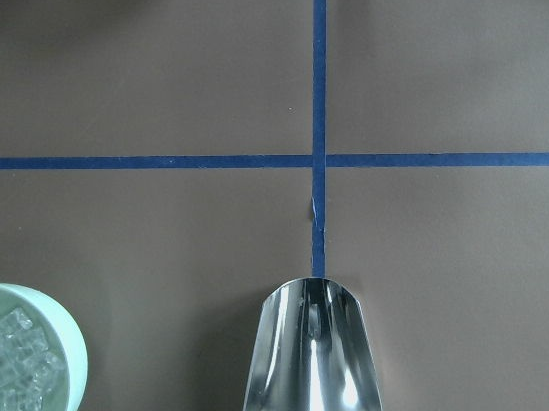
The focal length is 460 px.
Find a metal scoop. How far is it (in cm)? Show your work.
Position in the image: (312, 363)
Edge pixels: (255, 344), (367, 344)
Span in pixels = 367 - 255 = 112 px
True span ~ 8.0 cm
Depth = focal length * true span / span in pixels = 460 * 8.0 / 112 = 32.9 cm
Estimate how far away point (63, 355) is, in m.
0.33
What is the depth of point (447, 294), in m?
0.35
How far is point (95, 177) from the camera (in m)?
0.38
